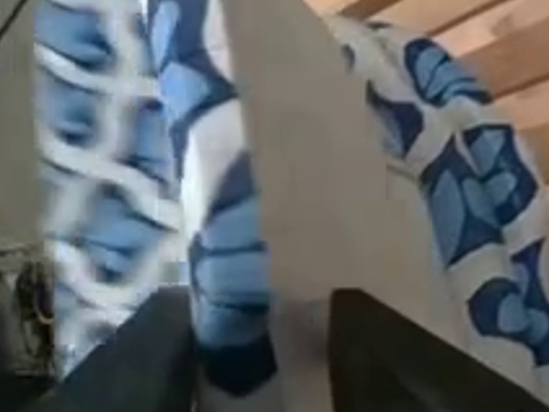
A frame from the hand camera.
Distance of the point at (x=345, y=237) from the lens (cm)? Leave out the unit. 11.2
What depth does the camera see the point at (x=317, y=296) at (cm)? Leave out the unit. 10.3
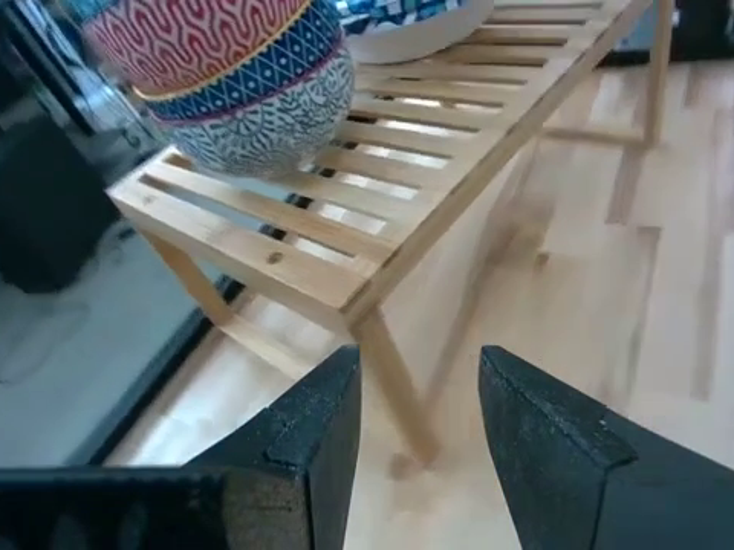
Distance of the point at (x=173, y=263) from the lens (cm)? Leave out the unit. 41.2
What depth does the camera see the point at (x=413, y=310) at (cm)? Leave out the unit. 41.8
